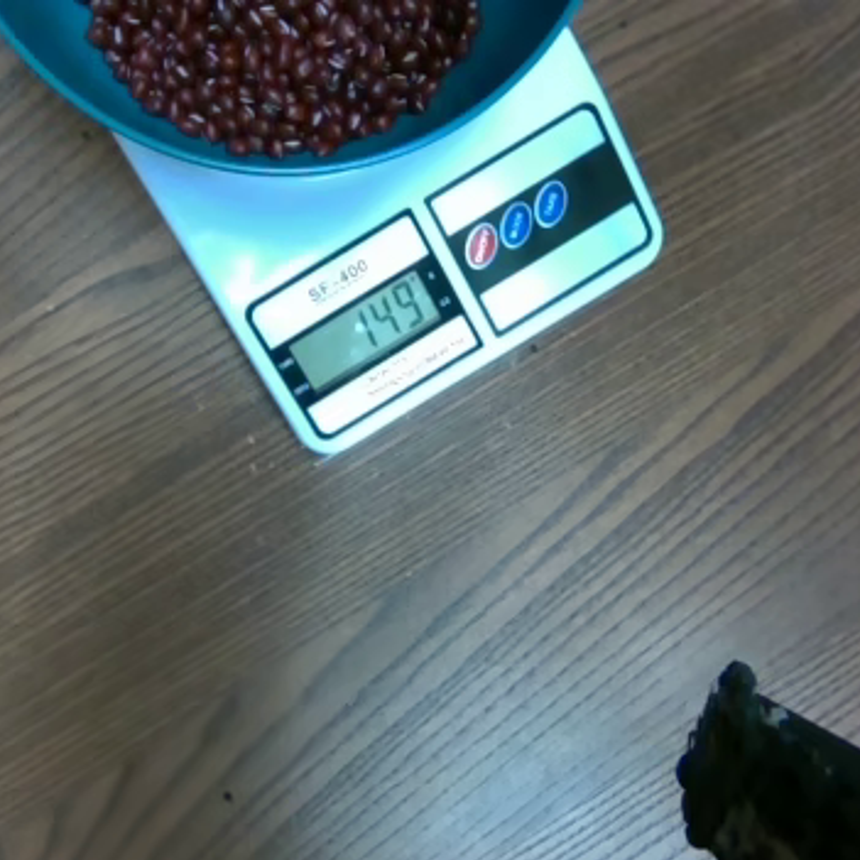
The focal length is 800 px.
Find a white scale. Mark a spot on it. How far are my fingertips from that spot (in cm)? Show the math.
Where the fingertips would meet: pixel (323, 724), depth ≈ 9.5 cm
White scale: pixel (385, 270), depth ≈ 27.9 cm
Forward = object depth - fingertip depth = 27.9 - 9.5 = 18.4 cm
Right of the fingertips ≈ 2.0 cm
Down from the fingertips ≈ -9.4 cm
Total distance = sqrt(forward^2 + right^2 + down^2) = sqrt(18.4^2 + 2.0^2 + (-9.4)^2) = 20.8 cm
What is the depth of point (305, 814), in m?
0.321
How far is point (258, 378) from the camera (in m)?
0.301
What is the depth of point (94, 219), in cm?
29.1
